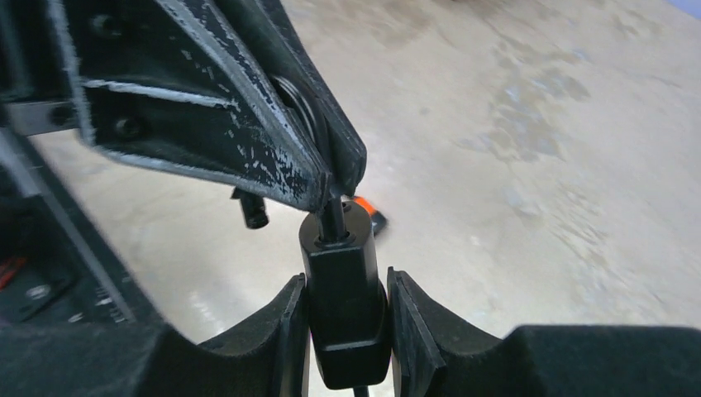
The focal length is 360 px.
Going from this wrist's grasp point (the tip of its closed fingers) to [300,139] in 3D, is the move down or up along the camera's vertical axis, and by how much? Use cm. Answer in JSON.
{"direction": "up", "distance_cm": 4.3}

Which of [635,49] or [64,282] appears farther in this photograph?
[635,49]

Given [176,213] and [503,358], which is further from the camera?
[176,213]

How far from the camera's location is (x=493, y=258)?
374 mm

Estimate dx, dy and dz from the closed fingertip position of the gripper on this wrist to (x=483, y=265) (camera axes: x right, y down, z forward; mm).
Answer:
(133, 39, 224)

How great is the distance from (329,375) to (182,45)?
0.11 m

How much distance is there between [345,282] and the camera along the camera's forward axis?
0.349 ft

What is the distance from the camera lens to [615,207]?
0.38 meters

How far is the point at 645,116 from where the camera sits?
1.343 feet

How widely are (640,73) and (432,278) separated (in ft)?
1.17

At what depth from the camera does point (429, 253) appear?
0.38 metres

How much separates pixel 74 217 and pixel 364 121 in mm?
362

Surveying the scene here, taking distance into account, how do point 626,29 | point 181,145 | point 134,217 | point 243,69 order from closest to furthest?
1. point 243,69
2. point 181,145
3. point 134,217
4. point 626,29

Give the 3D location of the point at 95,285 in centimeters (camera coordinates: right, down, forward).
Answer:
(-28.9, 9.1, 39.2)

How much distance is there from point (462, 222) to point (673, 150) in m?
0.25

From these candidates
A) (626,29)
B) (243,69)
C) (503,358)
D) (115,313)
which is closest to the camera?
(503,358)

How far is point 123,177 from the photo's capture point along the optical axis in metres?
0.43

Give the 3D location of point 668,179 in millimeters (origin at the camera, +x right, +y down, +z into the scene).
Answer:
(338, -26, 386)

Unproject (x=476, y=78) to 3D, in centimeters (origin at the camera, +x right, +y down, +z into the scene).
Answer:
(14.6, -15.3, 43.8)

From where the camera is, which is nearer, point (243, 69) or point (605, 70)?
point (243, 69)

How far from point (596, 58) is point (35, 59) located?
0.53 meters

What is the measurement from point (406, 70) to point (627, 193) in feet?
0.94

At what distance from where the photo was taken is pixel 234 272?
0.39m

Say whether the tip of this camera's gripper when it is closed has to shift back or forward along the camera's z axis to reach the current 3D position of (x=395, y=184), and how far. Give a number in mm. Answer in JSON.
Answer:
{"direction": "forward", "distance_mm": 257}

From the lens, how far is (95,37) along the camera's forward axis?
104 millimetres

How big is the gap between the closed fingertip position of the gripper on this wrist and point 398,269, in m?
0.24

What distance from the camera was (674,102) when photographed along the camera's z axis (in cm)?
41.2
